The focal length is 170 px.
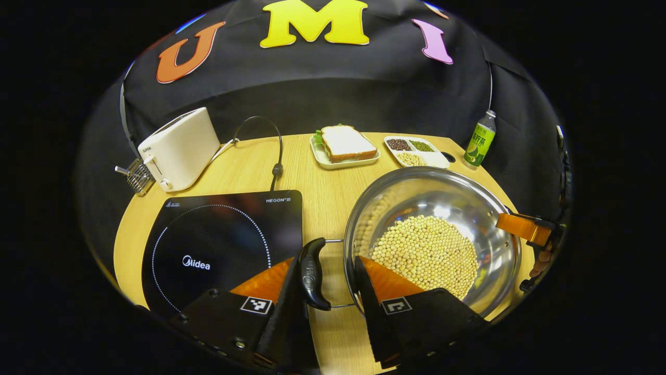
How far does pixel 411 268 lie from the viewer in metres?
0.164

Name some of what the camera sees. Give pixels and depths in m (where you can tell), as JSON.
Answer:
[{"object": "bench", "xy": [322, 198], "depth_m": 0.259}, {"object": "soybeans", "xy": [426, 255], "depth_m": 0.178}, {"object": "cooktop", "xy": [218, 245], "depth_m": 0.145}, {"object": "black handle", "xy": [312, 273], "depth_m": 0.111}, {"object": "toaster", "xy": [179, 148]}]

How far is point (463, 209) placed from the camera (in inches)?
7.88

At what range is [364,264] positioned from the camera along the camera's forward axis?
0.399ft

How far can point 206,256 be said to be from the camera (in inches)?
5.16

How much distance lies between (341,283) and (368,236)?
0.228 feet

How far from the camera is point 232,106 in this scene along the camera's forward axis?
1.312ft

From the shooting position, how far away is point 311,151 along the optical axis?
1.230ft

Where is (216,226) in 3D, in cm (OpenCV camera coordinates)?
(-14.1, 5.1, 16.6)

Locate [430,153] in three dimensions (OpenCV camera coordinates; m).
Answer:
(0.231, -0.094, 0.329)

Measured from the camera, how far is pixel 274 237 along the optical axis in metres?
0.161

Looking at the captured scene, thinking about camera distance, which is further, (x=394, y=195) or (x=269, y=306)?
(x=394, y=195)

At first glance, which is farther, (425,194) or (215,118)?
(215,118)

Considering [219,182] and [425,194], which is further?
[219,182]

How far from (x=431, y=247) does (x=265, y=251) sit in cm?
20.7

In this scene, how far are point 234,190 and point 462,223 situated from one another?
0.404 m

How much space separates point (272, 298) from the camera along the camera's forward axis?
0.246 ft

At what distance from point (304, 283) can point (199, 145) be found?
40.6cm
